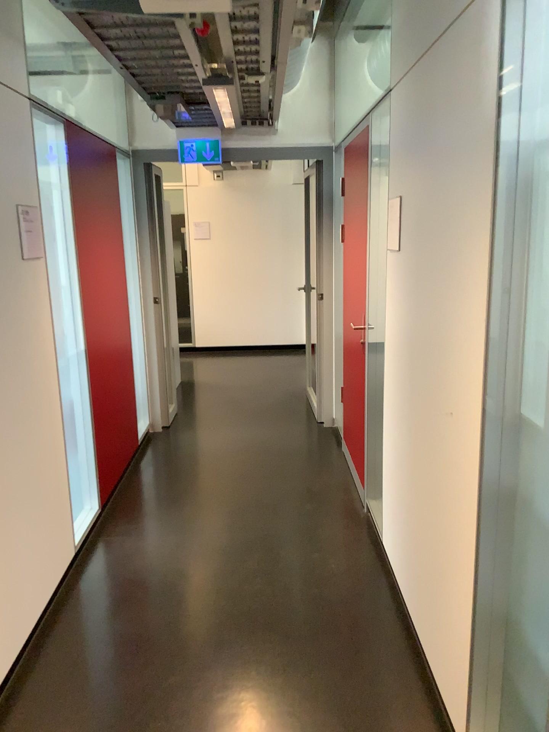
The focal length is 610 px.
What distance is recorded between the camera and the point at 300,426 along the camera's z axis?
16.1 feet

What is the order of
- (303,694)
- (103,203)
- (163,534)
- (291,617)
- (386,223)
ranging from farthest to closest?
(103,203)
(163,534)
(386,223)
(291,617)
(303,694)

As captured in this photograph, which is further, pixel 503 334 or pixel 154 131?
pixel 154 131

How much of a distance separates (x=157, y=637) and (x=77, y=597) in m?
0.50

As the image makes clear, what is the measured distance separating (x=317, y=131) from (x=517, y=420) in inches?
140

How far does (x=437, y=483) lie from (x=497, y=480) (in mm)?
395

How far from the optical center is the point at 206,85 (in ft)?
10.4

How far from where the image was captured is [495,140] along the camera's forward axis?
146 cm

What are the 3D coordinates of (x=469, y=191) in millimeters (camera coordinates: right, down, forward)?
(518, -441, 1611)

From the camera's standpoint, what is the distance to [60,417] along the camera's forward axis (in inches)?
104

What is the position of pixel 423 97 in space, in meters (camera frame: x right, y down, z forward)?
(0.50, -0.87, 2.02)

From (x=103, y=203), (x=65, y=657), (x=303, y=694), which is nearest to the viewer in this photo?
(x=303, y=694)

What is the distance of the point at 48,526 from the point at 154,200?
295 centimetres

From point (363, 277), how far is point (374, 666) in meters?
1.97

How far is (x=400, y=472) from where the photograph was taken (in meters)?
2.52

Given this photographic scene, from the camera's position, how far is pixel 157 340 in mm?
4918

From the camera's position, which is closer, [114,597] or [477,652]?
[477,652]

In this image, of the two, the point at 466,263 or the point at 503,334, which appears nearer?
the point at 503,334

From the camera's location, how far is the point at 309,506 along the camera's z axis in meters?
3.54

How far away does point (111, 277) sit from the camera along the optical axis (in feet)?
12.4

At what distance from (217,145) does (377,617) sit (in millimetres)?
3392

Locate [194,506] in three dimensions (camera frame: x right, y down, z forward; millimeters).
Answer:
(-462, 869, 3564)

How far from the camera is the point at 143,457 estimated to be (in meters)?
4.41
